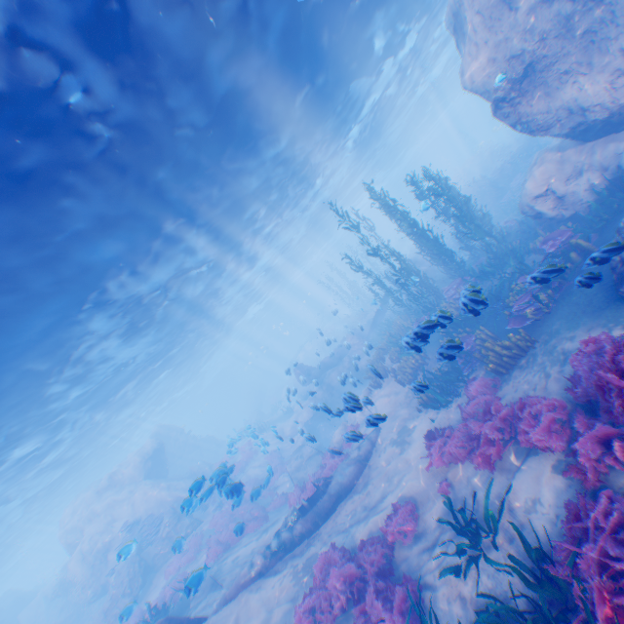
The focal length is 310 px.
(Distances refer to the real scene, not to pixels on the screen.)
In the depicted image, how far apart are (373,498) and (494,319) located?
24.7 feet

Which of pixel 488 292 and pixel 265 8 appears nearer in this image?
pixel 265 8

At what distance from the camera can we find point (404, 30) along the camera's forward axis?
18031 mm

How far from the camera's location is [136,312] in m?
17.0

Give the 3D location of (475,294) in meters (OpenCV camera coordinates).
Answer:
(3.71, -0.39, 7.09)

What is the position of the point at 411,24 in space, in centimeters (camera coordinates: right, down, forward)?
(586, -1684, 1830)

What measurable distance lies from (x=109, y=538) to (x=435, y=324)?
87.6 feet

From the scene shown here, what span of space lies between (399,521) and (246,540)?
30.3ft

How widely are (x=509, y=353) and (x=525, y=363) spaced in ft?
1.77

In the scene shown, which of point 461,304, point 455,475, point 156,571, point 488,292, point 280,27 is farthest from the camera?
point 156,571

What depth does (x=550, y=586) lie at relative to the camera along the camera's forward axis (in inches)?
180

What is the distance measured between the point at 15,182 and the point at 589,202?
15.3 m

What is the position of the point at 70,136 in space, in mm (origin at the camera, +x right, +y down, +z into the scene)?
(-5780, -4215, 7473)

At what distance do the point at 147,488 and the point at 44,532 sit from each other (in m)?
39.2

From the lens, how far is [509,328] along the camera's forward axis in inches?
380

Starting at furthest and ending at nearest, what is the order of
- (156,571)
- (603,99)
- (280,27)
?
1. (156,571)
2. (280,27)
3. (603,99)

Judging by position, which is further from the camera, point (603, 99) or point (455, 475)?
point (603, 99)

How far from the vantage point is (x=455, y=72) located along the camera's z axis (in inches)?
1537

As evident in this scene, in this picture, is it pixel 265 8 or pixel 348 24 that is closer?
pixel 265 8

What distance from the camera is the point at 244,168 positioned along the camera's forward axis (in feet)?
49.2

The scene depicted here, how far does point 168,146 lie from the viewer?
33.4 feet

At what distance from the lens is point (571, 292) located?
828cm

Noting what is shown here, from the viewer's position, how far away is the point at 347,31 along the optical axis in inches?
533
